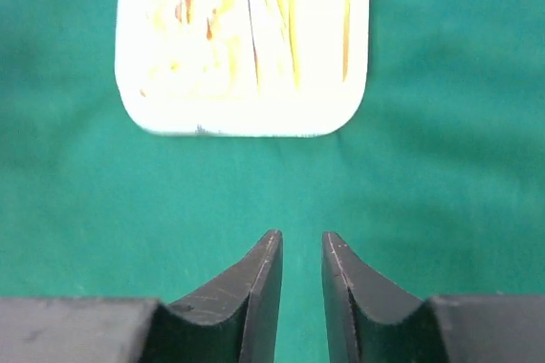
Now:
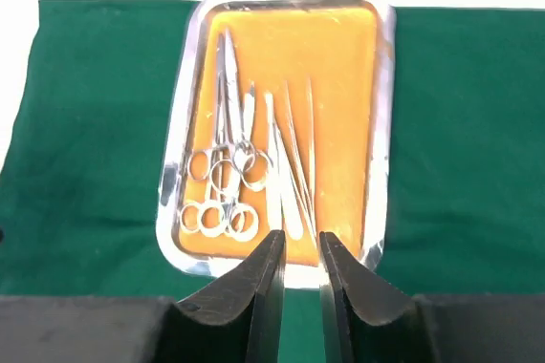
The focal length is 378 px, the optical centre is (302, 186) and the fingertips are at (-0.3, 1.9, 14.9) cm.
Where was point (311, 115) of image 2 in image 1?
out of view
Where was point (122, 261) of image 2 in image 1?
[87, 126]
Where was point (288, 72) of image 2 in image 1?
out of view
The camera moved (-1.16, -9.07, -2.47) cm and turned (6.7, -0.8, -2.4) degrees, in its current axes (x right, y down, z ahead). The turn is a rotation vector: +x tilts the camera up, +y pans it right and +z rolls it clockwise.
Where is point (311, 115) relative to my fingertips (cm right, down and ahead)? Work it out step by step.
In image 1: out of view, so can't triangulate
Depth ≈ 32.0 cm
Right of the camera = (x - centre x) * depth / focal length = (311 - 302) * 32.0 / 378 = 0.8 cm
Down from the camera = (y - centre y) * depth / focal length = (115 - 186) * 32.0 / 378 = -6.0 cm
From the fingertips = (right, down, depth) - fingertips = (0.8, -6.0, 32.0) - (-0.3, 1.9, 14.9) = (1.1, -7.9, 17.1) cm
If I closed now, would that point be between the fingertips? no
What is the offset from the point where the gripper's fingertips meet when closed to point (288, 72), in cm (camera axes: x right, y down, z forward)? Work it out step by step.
In image 1: out of view, so can't triangulate
Depth ≈ 33.2 cm
Right of the camera = (x - centre x) * depth / focal length = (288 - 302) * 33.2 / 378 = -1.2 cm
Down from the camera = (y - centre y) * depth / focal length = (72 - 186) * 33.2 / 378 = -10.0 cm
From the fingertips = (right, down, depth) - fingertips = (-1.2, -10.0, 33.2) - (-0.3, 1.9, 14.9) = (-0.9, -11.9, 18.3) cm
If I closed now, would that point be between the fingertips? no
